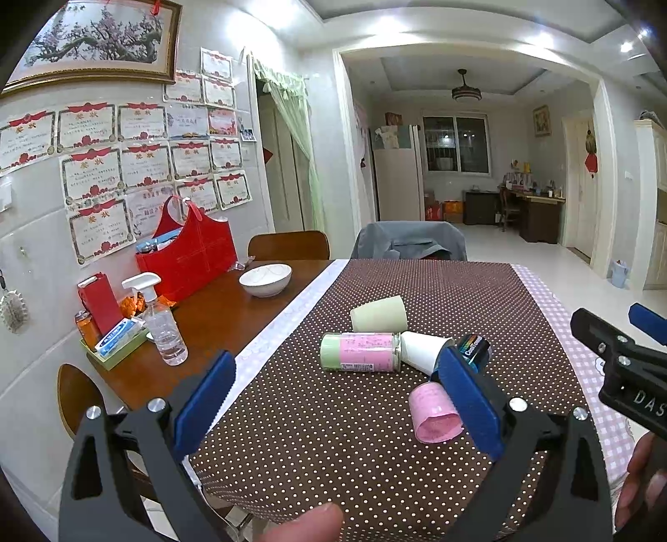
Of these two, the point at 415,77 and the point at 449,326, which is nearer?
the point at 449,326

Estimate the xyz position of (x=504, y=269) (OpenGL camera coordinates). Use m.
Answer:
(0.573, 0.035, -0.733)

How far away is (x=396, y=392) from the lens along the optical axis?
37.1 centimetres

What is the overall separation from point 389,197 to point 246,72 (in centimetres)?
293.8

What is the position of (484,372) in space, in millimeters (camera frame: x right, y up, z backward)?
(258, -159, -368)

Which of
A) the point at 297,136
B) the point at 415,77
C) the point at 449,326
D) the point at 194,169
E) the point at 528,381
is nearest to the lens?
the point at 528,381

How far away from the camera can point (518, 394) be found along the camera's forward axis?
0.303 m

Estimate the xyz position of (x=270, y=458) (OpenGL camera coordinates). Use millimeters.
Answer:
(-86, -239, -276)

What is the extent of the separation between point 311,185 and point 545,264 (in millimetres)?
2907

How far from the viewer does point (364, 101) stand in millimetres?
3280

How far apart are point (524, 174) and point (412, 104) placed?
2556mm

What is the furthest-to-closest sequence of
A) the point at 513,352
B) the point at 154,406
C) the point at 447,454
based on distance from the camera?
the point at 513,352
the point at 447,454
the point at 154,406

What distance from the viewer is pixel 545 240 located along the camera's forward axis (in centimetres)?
298.8

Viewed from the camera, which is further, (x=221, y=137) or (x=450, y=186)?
(x=450, y=186)

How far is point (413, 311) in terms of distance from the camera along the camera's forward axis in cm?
58.3

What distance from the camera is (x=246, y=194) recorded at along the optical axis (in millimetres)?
1452

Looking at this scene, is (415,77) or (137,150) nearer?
(137,150)

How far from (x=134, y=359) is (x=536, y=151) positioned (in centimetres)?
555.2

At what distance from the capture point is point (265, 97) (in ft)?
5.972

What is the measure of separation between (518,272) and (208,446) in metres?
0.937

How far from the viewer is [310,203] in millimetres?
2506

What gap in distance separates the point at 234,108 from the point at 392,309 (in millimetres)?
1516

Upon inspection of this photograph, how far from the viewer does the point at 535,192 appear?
3.262m
